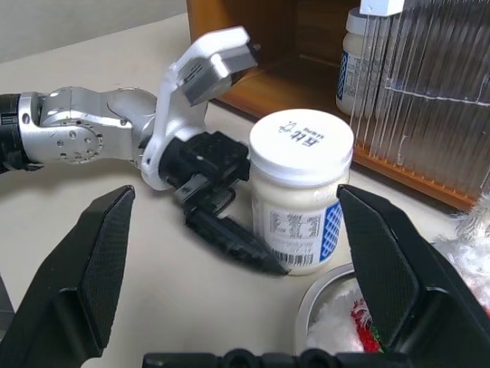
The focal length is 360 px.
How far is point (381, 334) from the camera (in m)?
0.079
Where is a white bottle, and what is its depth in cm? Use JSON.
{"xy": [300, 146], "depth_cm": 18.6}
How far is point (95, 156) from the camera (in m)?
0.277
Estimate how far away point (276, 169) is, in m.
0.190
